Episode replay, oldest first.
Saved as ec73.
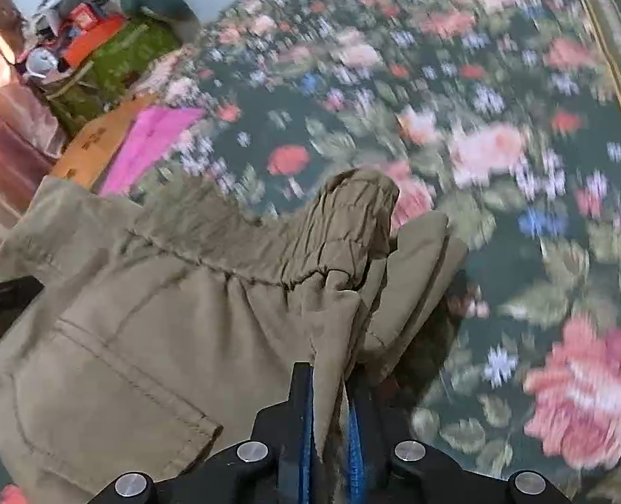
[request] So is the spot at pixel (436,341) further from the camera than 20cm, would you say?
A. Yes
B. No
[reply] B.
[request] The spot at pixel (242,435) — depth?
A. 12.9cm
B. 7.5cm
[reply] A.
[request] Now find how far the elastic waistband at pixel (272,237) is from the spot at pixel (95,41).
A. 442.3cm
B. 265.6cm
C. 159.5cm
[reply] C.
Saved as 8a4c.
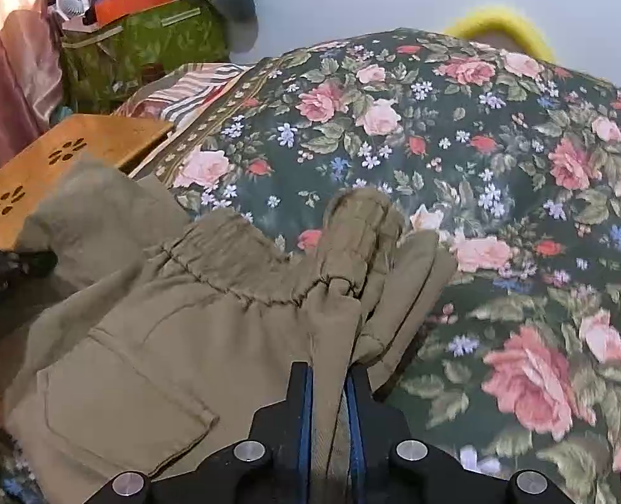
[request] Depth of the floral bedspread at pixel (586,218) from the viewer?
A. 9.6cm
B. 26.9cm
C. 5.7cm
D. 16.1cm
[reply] B.
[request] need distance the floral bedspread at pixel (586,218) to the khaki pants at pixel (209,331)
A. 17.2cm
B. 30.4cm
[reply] B.
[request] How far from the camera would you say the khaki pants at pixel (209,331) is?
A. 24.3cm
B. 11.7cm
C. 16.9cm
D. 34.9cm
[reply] C.
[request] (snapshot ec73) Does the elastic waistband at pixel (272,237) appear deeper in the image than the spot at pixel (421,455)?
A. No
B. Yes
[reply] B.
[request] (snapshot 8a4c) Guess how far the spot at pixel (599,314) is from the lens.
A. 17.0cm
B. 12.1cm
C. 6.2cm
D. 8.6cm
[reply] A.
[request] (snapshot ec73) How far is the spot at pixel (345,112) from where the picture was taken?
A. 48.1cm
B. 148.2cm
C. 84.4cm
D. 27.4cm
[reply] D.
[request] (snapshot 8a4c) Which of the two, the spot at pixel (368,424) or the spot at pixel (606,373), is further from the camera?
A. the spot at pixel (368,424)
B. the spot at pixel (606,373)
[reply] B.
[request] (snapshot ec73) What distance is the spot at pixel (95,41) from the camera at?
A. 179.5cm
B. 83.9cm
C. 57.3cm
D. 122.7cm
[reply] D.
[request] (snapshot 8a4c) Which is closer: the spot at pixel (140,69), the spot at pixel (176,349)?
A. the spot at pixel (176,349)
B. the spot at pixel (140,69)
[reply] A.
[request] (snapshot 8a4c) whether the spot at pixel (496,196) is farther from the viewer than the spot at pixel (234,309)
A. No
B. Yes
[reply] B.
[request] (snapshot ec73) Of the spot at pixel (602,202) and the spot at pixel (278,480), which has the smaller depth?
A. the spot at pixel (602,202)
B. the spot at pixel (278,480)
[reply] B.
